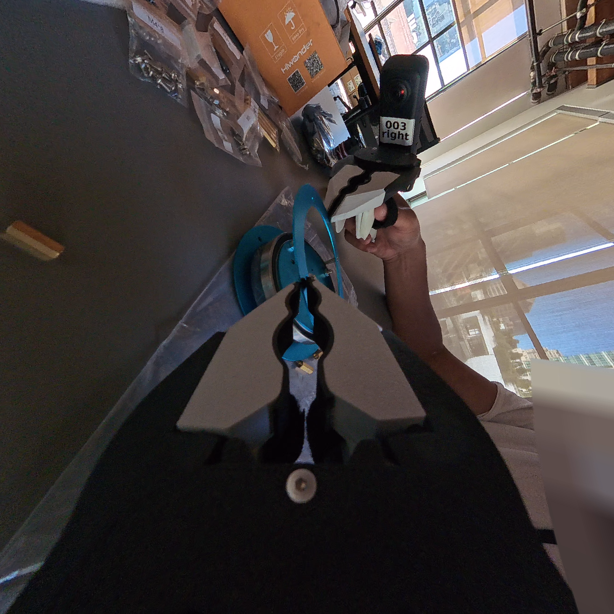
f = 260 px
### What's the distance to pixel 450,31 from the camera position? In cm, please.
423.0 cm.

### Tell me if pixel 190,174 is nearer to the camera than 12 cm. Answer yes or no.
no

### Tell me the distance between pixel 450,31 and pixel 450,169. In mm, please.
Best guess: 2127 mm.

